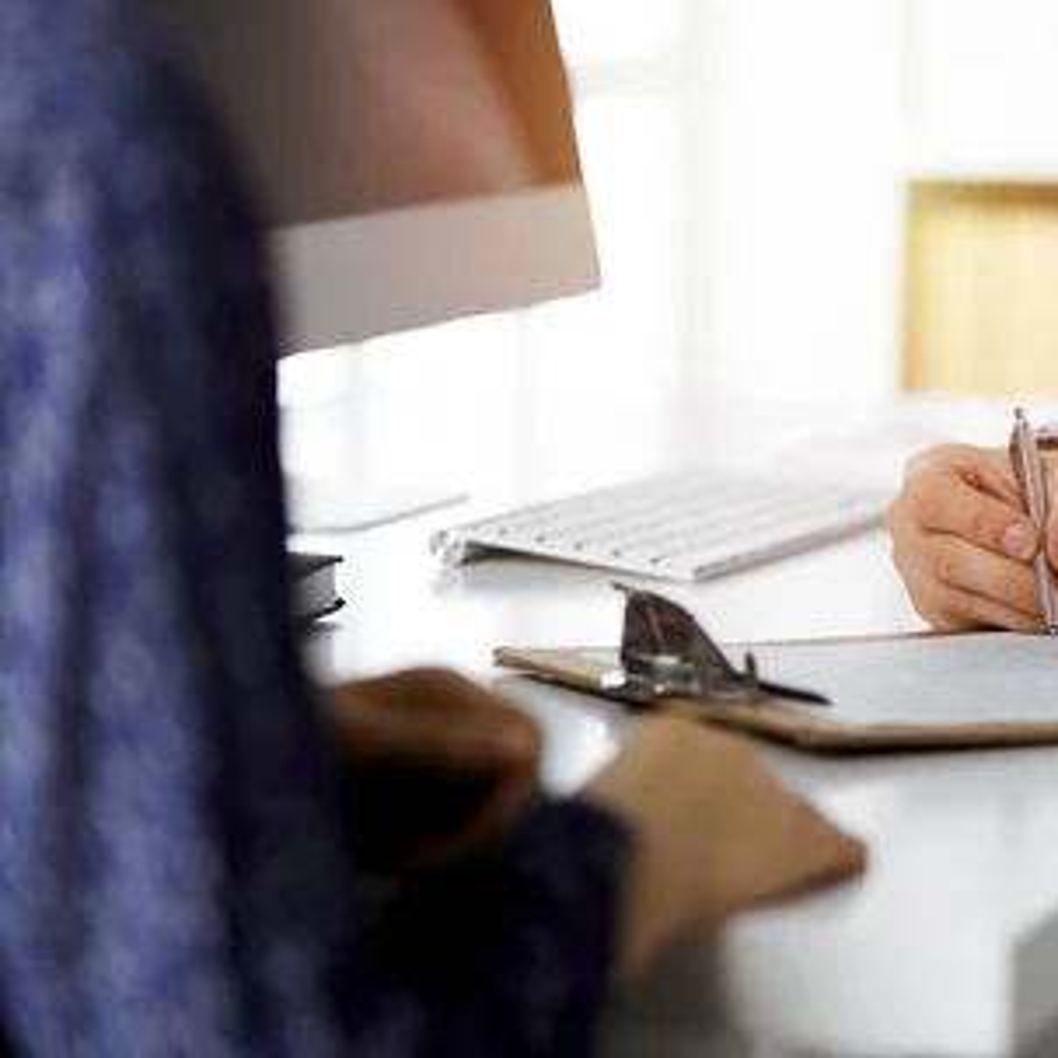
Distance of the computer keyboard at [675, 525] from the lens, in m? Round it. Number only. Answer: 1.71
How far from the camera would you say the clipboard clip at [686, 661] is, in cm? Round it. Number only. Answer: 137
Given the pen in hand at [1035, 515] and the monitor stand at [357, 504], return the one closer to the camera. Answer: pen in hand
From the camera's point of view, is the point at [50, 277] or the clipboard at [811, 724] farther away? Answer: clipboard at [811, 724]
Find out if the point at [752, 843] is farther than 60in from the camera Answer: Nope
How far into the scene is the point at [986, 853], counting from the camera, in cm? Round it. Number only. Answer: 124
